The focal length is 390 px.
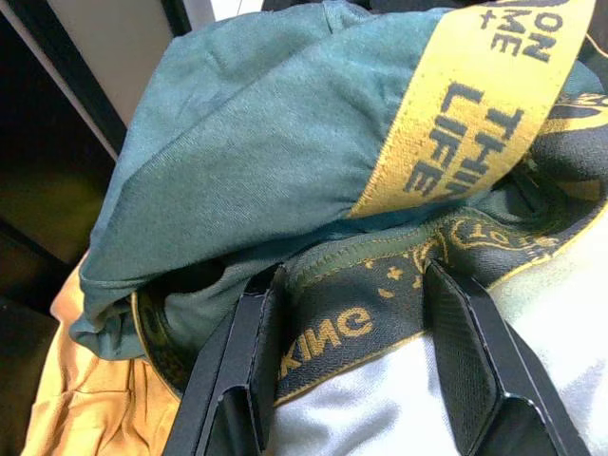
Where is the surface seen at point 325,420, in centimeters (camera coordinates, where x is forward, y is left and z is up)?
(8.8, -0.4, -4.3)

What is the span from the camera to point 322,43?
0.284 ft

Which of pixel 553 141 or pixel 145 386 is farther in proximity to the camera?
pixel 145 386

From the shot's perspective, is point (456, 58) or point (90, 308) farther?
point (90, 308)

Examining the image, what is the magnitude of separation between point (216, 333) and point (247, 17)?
0.322 feet

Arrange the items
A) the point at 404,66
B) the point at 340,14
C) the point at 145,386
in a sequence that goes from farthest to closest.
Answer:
the point at 145,386 > the point at 340,14 > the point at 404,66

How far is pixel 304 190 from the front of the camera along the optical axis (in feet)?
0.283

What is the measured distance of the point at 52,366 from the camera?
21.7cm

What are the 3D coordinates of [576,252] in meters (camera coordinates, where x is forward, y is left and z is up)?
(0.101, -0.071, -0.006)

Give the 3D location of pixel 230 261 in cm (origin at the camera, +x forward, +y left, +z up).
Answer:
(10.4, 2.0, -0.8)

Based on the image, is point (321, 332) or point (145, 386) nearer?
point (321, 332)

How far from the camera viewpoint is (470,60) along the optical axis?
8.3cm

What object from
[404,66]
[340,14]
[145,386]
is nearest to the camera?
[404,66]

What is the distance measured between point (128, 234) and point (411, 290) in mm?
73

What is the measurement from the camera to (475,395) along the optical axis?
7.4cm

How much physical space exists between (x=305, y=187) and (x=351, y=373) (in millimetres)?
45

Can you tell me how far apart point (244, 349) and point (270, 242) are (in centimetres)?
3.6

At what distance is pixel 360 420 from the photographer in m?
0.088

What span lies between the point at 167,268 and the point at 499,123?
0.084 meters

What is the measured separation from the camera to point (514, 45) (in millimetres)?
83

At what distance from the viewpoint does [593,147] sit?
0.089 meters

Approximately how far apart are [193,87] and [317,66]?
5.2 centimetres

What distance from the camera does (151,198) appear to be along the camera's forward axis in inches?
3.37
